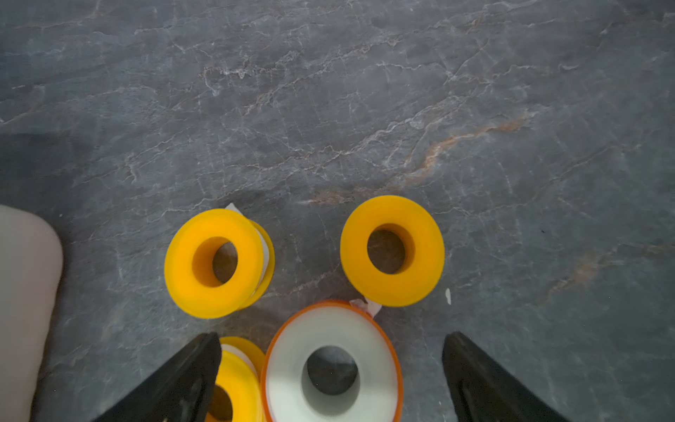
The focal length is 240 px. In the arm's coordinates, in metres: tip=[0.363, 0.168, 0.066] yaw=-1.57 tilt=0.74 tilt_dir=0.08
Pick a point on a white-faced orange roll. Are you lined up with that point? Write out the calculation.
White-faced orange roll: at (330, 365)
Spot straight below the gripper: (336, 329)
Gap right in the image ~ -0.005 m
Gap up in the image ~ -0.023 m
Image right, in the arm's axes = (cos(yaw), sin(yaw)) = (cos(-1.57), sin(-1.57)) = (0.001, -1.000)
Image up, in the arm's axes = (-sin(yaw), cos(yaw)) = (1.000, 0.001)
Move = gap right * image right + gap up * image up = -0.005 * (0.001, -1.000) + (-0.023) * (1.000, 0.001) = (-0.023, 0.005) m
Target = tip + move = (0.363, 0.168) + (-0.023, 0.005) = (0.340, 0.173) m
Distance to move = sqrt((-0.023)**2 + 0.005**2) = 0.024 m
Lined up (within 0.02 m)? 0.024 >= 0.02, so no
